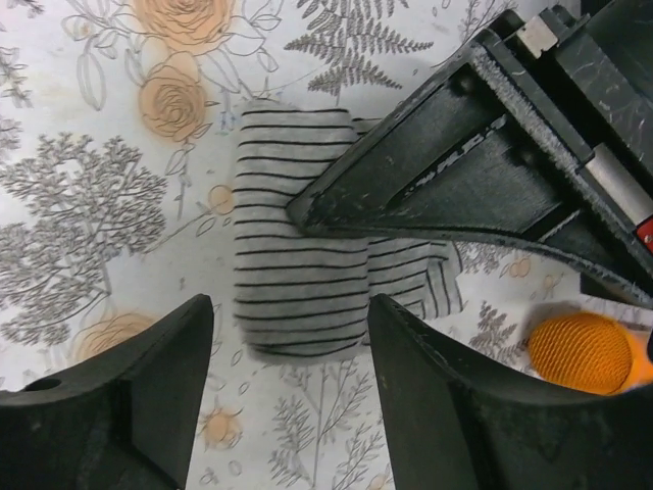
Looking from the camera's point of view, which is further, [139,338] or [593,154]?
[593,154]

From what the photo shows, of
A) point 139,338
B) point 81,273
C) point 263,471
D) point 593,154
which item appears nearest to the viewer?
point 139,338

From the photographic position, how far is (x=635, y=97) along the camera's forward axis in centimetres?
12.9

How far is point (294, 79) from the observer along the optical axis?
0.634 feet

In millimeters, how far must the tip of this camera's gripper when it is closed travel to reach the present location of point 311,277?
37

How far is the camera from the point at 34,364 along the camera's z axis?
0.160 m

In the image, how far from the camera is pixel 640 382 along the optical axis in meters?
0.250

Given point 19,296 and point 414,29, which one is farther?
point 414,29

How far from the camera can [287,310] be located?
0.186 meters

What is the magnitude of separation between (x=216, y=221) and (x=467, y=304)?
0.150 m

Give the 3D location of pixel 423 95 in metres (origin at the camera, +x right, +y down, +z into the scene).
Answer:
(0.030, -0.046, 0.140)

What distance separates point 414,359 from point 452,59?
0.305 ft

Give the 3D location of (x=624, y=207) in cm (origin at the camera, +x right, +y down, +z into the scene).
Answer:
(9.1, -1.1, 14.2)

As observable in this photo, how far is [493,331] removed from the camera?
0.266 metres

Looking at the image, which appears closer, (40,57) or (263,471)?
(40,57)

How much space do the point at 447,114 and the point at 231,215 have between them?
3.75 inches

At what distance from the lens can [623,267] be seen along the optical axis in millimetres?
147

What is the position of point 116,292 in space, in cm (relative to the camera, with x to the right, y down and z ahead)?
(-8.4, 1.9, 17.1)

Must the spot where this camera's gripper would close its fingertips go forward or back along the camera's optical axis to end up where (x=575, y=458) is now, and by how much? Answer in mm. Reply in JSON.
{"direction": "back", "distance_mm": 101}

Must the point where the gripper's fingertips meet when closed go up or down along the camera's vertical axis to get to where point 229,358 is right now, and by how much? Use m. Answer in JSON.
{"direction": "down", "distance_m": 0.031}

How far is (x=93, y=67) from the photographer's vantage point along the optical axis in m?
0.158

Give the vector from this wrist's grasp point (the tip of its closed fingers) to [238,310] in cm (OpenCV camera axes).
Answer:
(-2.6, 0.9, 4.2)

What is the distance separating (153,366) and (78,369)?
0.048 ft

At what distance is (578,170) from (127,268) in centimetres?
16.2

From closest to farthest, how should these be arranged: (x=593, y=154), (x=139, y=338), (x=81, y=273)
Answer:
(x=139, y=338), (x=593, y=154), (x=81, y=273)

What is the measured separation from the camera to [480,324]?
10.27 inches

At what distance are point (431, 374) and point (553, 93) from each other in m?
0.101
